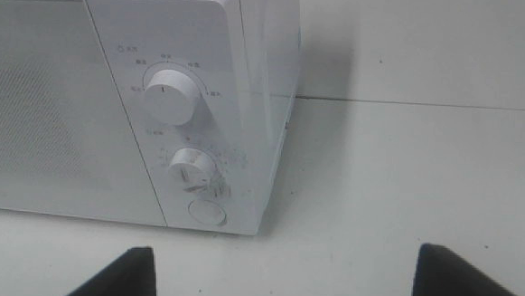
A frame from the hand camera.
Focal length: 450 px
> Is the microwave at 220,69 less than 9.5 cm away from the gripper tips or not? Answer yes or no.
No.
